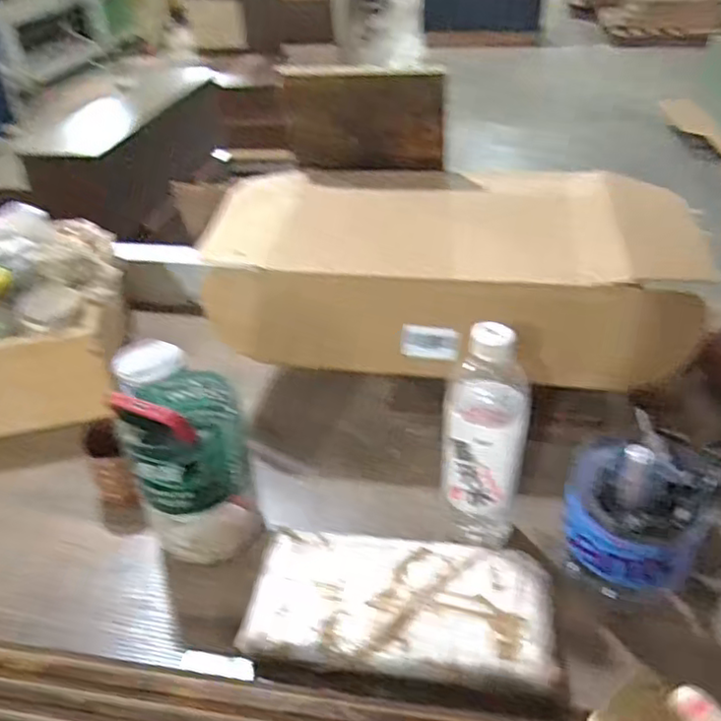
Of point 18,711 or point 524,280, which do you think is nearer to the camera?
point 18,711

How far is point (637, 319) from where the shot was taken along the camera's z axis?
1.971 ft

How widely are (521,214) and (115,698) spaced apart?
1.985 ft

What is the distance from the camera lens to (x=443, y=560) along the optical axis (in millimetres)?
528

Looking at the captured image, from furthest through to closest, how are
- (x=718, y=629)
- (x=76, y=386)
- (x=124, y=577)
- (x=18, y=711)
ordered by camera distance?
(x=76, y=386), (x=124, y=577), (x=718, y=629), (x=18, y=711)

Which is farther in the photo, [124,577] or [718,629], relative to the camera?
[124,577]

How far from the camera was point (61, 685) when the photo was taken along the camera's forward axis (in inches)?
18.61

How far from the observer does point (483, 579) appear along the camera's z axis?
51.3 cm

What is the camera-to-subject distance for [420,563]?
52.4cm

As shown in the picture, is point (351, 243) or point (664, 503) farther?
point (351, 243)

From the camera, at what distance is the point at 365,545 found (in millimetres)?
551

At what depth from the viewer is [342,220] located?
2.419 feet

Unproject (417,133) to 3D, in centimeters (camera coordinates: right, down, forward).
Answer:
(7.3, -29.4, 83.9)

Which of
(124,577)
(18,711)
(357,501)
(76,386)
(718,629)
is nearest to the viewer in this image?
(18,711)

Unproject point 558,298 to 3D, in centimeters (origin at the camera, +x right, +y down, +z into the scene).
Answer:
(18.5, -5.7, 60.5)

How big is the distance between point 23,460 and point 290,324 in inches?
13.16

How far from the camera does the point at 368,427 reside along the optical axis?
73.8cm

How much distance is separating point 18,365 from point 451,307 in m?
0.506

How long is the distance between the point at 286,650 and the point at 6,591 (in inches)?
11.36

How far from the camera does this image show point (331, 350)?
67.9 cm

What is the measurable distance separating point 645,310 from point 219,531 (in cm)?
44.4

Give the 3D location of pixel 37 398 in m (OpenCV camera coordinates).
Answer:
(-0.394, 0.046, 0.790)

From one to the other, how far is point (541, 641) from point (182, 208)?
0.773 meters
